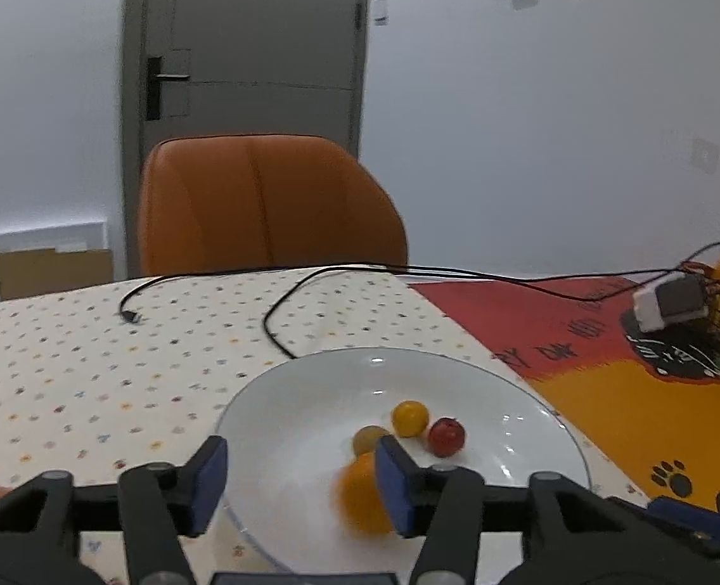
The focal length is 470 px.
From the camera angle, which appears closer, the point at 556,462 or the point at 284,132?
the point at 556,462

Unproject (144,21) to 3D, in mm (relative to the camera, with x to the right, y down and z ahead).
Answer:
(-699, -958, 1307)

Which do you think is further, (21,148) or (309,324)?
(21,148)

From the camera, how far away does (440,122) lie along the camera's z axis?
1.337m

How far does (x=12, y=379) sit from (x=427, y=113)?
4.423ft

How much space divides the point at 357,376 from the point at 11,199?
1.617m

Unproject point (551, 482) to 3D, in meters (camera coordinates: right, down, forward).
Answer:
(0.044, 0.041, 0.093)

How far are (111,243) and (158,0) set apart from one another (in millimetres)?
905

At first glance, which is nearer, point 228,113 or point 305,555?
point 305,555

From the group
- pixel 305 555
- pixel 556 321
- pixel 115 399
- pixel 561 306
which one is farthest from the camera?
pixel 561 306

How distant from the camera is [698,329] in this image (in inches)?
21.31

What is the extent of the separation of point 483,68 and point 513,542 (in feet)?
3.906

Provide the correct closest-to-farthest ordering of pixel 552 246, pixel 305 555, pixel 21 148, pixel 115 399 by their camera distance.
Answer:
pixel 305 555
pixel 115 399
pixel 552 246
pixel 21 148

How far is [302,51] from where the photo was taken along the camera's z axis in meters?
1.589

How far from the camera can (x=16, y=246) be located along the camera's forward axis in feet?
4.436

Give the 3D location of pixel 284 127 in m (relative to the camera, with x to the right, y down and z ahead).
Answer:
(-0.269, -0.621, 1.672)

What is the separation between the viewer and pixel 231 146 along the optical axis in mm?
708

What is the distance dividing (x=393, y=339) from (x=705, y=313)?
426 millimetres

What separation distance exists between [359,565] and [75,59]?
1704mm

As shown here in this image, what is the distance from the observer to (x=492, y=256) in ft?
3.959

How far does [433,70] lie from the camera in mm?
1327

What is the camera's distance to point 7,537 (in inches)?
2.08

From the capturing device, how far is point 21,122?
4.065ft
